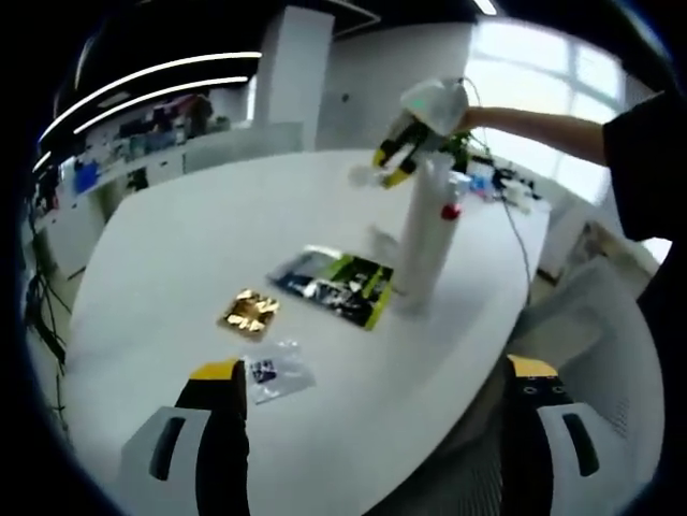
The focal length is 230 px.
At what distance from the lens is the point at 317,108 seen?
232.8cm

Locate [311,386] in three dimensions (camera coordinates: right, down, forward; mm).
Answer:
(-51, 113, 188)

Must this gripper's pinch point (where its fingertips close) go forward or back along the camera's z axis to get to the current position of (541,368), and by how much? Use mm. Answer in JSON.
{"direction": "back", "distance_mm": 45}

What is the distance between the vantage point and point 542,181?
157.7 centimetres

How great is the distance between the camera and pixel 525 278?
38.3cm

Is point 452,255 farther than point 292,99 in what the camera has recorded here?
No

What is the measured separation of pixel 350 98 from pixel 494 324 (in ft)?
10.812

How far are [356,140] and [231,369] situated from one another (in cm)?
322.5

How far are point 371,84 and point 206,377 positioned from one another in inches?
126.90

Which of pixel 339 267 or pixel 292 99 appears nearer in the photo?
pixel 339 267

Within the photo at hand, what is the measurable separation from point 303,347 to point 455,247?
1.142 feet

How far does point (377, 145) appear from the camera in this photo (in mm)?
2643

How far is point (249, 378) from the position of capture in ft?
0.585

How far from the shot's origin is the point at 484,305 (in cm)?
30.6

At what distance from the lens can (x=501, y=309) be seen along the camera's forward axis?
0.305 metres

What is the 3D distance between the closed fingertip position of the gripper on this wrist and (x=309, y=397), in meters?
0.101

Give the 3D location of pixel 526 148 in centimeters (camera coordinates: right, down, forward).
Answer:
(153.0, -110.7, 157.5)

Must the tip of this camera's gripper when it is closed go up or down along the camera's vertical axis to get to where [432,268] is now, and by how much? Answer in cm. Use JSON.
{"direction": "up", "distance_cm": 4.7}

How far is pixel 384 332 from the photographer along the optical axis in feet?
0.829

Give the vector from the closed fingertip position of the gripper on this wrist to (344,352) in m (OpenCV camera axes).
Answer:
(-0.021, 0.040, 0.101)

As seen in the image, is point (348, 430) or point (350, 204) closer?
point (348, 430)

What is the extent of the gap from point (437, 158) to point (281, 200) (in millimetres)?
435

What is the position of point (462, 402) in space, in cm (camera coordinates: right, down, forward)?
(9.7, 13.9, 18.6)

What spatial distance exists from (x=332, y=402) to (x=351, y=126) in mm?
3270

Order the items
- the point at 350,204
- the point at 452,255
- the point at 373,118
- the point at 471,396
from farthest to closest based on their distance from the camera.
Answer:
the point at 373,118 → the point at 350,204 → the point at 452,255 → the point at 471,396

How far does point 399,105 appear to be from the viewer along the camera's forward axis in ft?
7.264

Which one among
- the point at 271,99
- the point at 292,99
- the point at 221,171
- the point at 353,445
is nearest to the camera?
the point at 353,445
